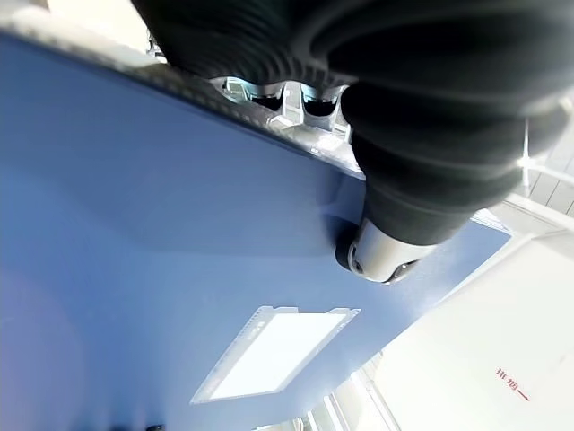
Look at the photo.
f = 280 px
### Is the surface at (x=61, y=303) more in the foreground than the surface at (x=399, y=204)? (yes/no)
no

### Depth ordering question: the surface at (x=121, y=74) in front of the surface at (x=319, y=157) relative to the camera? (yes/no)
yes

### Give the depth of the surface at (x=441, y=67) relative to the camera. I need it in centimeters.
4.5 cm

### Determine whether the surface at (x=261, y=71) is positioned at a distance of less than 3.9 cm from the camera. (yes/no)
no

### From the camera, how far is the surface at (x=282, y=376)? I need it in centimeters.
20.8 cm

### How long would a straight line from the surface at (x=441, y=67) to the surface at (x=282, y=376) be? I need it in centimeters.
21.3 cm

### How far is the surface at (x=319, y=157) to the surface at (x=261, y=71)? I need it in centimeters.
3.3 cm

